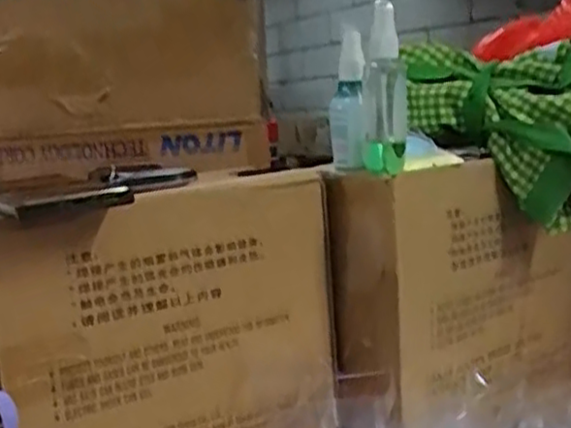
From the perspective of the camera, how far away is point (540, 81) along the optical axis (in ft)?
2.143

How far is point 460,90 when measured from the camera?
0.678m

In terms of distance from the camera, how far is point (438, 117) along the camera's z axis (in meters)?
0.685

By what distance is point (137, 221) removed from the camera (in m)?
0.533

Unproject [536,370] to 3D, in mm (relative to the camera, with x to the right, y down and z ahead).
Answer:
(246, 154, 719)

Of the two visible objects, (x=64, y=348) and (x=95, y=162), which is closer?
(x=64, y=348)

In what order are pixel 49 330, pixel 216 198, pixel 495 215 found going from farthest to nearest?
pixel 495 215 → pixel 216 198 → pixel 49 330

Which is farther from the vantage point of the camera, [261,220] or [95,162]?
[95,162]

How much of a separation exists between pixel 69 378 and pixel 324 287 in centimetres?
22.4

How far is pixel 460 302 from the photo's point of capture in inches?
25.46

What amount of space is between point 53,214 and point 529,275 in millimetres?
448

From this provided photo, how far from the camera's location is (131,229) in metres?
0.530

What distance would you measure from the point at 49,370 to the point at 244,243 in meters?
0.177

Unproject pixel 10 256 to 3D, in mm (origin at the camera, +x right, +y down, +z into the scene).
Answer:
(-187, 29, 488)

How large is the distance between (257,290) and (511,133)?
0.264 meters

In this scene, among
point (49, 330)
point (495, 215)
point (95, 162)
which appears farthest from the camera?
point (95, 162)

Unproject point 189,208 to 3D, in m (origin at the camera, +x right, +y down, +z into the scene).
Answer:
(-0.074, -0.004, 0.555)

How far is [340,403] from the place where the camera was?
2.011ft

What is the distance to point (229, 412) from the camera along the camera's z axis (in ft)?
1.942

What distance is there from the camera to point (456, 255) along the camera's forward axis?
25.00 inches

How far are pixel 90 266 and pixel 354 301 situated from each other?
0.226 meters

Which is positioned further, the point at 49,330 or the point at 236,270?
the point at 236,270

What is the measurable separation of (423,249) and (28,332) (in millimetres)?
318
